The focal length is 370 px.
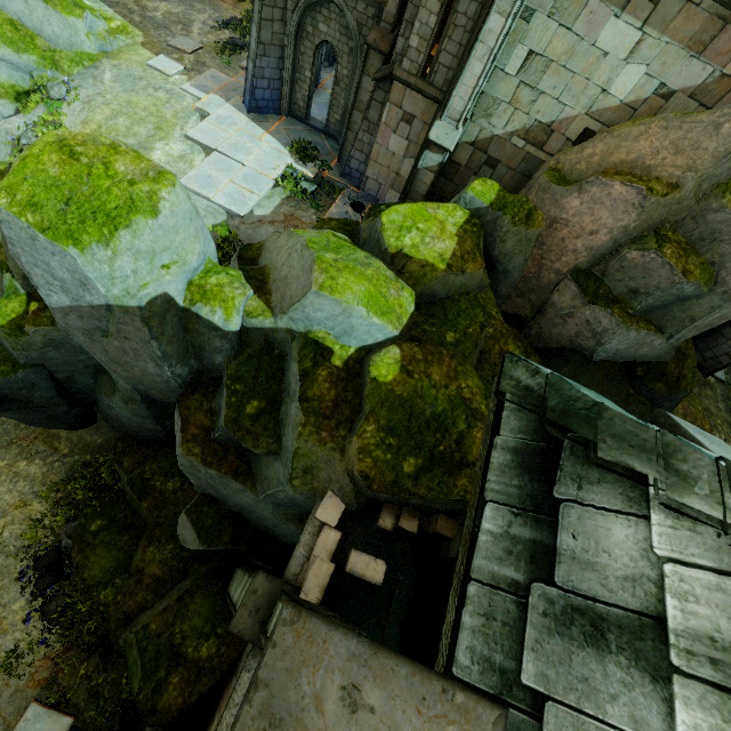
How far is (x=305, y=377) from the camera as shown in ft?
20.6

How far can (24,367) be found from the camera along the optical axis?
7086 mm

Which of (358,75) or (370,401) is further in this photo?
(358,75)

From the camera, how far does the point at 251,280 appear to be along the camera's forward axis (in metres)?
7.44

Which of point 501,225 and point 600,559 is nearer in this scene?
point 600,559

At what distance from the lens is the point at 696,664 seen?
134 cm

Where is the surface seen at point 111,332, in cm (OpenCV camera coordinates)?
(-431, -55, 620)

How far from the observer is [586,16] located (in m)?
8.38

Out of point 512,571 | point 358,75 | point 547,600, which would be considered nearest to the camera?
point 547,600

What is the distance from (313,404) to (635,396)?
9220mm

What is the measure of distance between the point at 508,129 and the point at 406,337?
26.5ft

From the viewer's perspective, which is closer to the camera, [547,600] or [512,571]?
[547,600]

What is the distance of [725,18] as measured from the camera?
7711 millimetres

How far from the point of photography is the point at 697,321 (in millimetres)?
8906

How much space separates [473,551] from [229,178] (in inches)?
553

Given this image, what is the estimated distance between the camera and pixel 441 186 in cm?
1263

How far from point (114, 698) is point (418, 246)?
12.7 meters

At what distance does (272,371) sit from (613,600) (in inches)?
241

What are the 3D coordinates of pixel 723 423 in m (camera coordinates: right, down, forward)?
(14.71, 2.37, 15.02)

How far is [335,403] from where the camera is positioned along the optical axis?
245 inches

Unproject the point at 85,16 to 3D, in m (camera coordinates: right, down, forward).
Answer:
(-10.42, -12.97, 13.59)

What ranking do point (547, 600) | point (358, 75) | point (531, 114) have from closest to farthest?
point (547, 600) → point (531, 114) → point (358, 75)

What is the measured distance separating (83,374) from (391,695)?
901 cm
